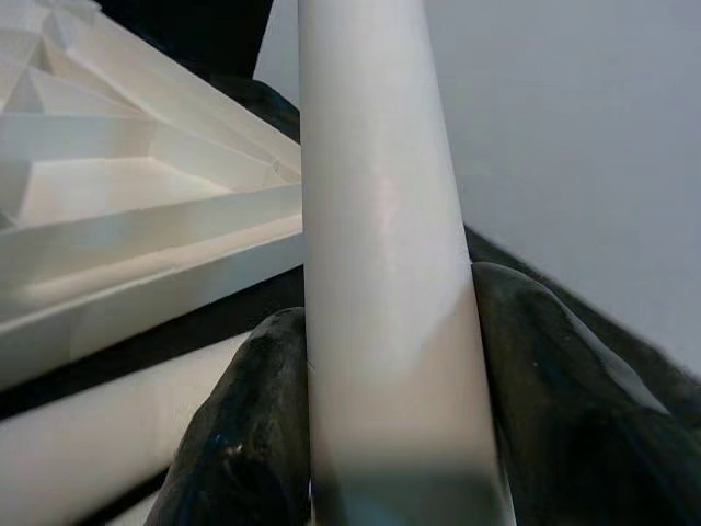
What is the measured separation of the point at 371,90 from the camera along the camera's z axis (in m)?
0.089

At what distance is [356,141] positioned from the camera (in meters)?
0.085

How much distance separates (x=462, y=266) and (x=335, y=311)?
2.5cm

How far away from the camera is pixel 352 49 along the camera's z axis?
0.299 feet

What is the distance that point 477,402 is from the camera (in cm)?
7.3

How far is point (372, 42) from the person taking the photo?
0.301ft

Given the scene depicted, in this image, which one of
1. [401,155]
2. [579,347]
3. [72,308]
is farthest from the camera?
[72,308]

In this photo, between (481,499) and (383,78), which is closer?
(481,499)

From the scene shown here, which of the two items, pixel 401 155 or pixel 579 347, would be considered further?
pixel 401 155

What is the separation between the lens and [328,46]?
9.2 cm

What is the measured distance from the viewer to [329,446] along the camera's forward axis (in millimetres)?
73

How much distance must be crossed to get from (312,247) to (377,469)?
40 mm

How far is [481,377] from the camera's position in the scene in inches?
2.96

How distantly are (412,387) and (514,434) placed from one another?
0.055 feet

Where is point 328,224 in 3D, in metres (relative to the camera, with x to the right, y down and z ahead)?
(-0.004, -0.006, 0.082)

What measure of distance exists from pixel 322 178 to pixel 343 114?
0.014m

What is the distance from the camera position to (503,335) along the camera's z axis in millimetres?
72

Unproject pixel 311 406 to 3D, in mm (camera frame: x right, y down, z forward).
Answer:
(-7, 26, 78)

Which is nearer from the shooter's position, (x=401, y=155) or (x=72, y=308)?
(x=401, y=155)

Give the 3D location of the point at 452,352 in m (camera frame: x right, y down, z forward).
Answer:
(0.017, 0.016, 0.074)

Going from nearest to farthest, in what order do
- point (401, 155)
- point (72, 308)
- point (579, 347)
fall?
point (579, 347)
point (401, 155)
point (72, 308)

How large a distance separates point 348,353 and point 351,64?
0.190 feet
